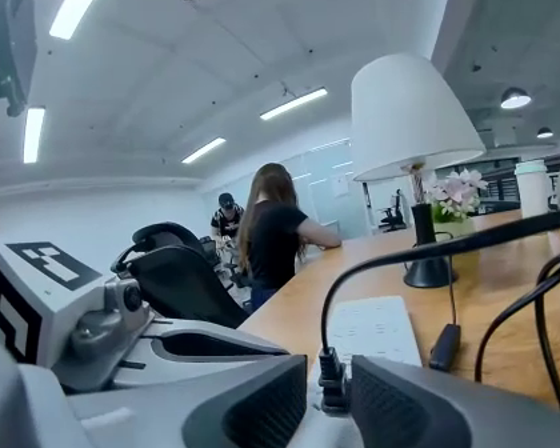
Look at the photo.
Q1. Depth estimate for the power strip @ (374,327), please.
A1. 6.5 in

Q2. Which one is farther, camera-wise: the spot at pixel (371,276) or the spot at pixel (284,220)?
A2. The spot at pixel (284,220)

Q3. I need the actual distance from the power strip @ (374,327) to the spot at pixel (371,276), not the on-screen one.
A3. 9.4 in

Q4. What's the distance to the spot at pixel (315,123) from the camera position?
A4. 165.3 in

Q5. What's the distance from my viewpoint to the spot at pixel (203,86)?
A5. 131.6 in

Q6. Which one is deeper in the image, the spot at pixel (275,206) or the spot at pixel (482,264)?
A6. The spot at pixel (275,206)

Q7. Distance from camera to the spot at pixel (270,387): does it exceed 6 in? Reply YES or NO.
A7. NO

